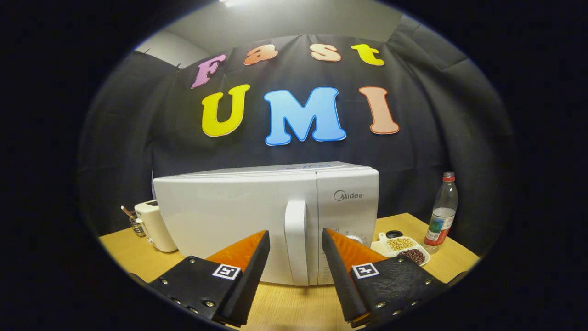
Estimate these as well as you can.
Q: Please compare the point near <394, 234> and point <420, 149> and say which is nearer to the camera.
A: point near <394, 234>
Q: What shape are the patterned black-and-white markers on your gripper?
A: The markers are square.
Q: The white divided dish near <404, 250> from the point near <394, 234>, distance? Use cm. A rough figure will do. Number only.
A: 10
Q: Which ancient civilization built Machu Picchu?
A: The Inca
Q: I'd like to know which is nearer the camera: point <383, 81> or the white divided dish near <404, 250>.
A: white divided dish near <404, 250>
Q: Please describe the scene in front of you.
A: A white microwave sits on a light wooden table between the two fingers of my gripper, with a bottle and a dish of small food pieces to its right and a white container to its left. Behind it hangs a dark cloth decorated with large colourful letters.
